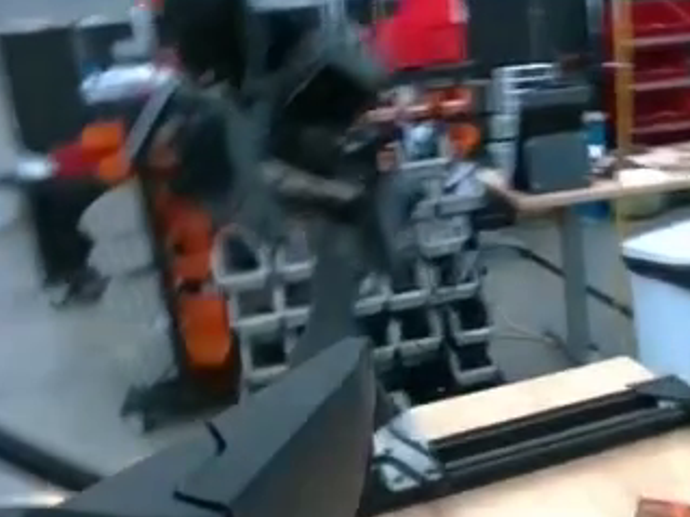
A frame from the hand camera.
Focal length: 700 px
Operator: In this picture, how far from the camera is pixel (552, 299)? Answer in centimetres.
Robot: 332.8 cm.
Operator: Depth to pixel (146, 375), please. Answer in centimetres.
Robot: 290.5 cm.
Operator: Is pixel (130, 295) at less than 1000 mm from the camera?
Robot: No.
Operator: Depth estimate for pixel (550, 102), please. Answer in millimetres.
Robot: 2188 mm.
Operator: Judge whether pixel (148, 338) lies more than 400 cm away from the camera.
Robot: No.
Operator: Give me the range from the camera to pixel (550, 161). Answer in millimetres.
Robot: 2223 mm.
